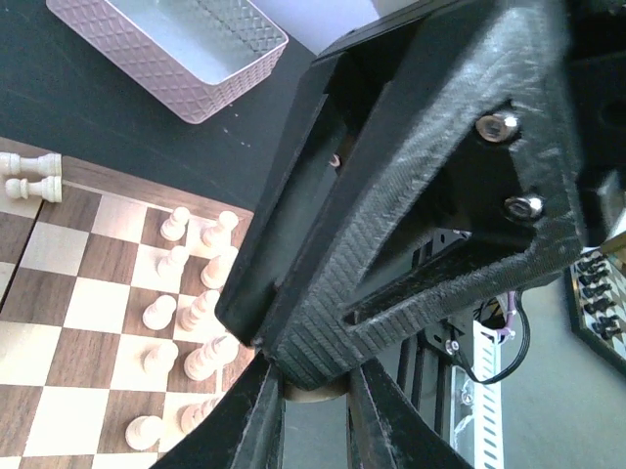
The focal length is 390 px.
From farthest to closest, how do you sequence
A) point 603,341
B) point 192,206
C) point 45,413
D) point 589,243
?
point 603,341 → point 192,206 → point 45,413 → point 589,243

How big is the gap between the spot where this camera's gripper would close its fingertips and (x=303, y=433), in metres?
0.209

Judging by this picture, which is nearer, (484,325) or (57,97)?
(57,97)

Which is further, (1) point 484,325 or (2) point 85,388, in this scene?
(1) point 484,325

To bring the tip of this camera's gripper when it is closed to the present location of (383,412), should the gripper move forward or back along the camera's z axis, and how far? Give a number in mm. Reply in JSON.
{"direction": "back", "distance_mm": 35}

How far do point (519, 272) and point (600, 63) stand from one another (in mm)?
45

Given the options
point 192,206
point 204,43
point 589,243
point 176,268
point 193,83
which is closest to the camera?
point 589,243

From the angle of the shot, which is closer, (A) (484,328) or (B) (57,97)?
(B) (57,97)

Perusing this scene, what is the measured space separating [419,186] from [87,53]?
1.249ft

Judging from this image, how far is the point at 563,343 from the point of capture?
1.783 ft

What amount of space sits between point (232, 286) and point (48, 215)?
20.3 centimetres

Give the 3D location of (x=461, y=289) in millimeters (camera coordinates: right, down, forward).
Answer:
(32, 12, 85)

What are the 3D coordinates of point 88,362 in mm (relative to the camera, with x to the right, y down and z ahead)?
(-122, 67, 204)

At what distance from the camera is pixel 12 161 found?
223 mm

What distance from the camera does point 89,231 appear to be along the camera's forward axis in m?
0.238

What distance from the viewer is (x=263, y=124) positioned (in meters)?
0.421

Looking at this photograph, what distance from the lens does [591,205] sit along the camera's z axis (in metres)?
0.085

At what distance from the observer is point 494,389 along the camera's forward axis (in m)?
0.408

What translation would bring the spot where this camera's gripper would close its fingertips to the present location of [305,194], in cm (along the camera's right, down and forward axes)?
(-0.3, -4.4, 0.0)

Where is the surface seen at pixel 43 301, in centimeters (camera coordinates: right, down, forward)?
(-14.8, 3.5, 20.6)

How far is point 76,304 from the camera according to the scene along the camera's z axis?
214 mm

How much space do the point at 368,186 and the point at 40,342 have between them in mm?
208

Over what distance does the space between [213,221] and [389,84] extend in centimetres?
23.6

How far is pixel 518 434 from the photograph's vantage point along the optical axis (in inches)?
15.67

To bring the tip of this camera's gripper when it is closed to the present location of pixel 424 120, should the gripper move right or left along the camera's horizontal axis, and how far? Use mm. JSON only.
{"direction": "right", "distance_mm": 19}

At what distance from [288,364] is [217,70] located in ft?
1.374

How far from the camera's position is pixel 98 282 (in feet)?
0.743
